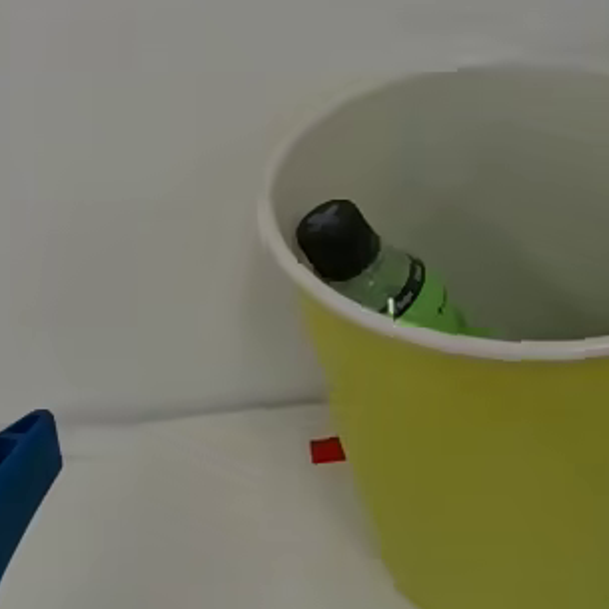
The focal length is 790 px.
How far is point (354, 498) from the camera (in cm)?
46.0
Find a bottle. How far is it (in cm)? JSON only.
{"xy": [384, 270], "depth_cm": 32.5}
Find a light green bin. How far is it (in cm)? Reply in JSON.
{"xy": [522, 500], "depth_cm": 30.2}
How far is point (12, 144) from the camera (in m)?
0.408
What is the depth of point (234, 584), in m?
0.423
